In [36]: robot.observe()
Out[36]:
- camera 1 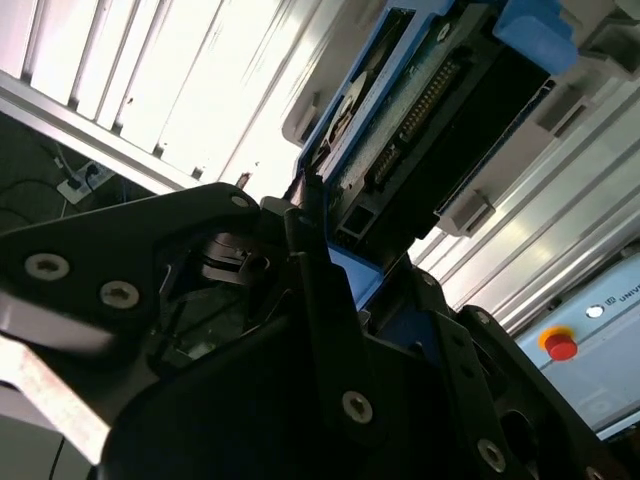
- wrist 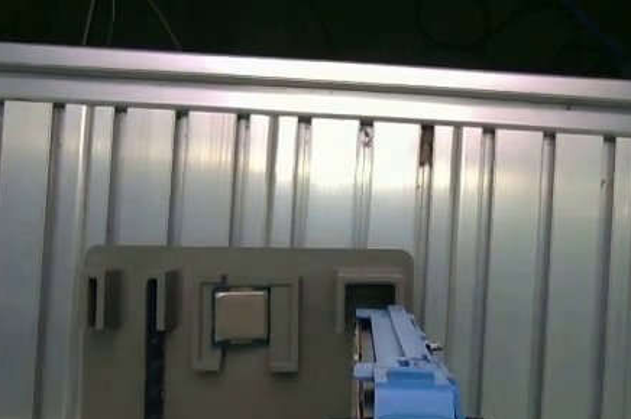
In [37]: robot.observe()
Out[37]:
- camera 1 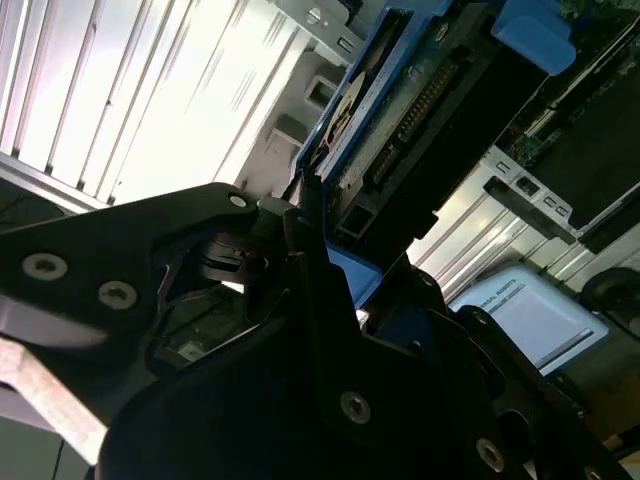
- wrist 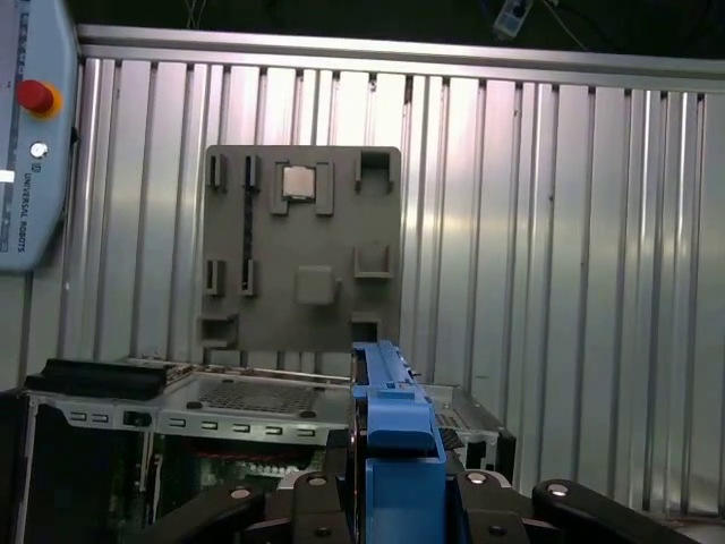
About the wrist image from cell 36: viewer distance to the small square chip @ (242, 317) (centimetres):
35.2
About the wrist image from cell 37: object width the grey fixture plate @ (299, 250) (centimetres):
21.0
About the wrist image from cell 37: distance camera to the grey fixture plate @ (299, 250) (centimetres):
47.4
